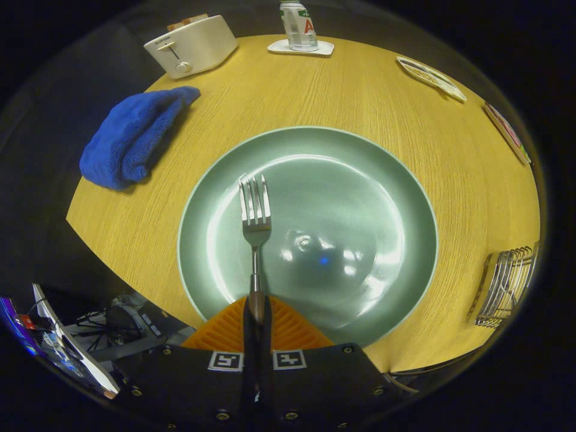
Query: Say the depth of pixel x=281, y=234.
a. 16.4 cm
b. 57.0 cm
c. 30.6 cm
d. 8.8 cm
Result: a. 16.4 cm
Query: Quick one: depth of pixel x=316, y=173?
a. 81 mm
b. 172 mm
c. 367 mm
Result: b. 172 mm
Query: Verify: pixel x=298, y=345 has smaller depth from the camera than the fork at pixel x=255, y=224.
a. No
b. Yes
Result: b. Yes
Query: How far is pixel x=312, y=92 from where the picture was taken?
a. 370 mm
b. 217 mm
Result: b. 217 mm
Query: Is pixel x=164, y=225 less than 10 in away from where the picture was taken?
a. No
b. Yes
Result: b. Yes
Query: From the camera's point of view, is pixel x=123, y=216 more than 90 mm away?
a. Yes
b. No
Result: a. Yes
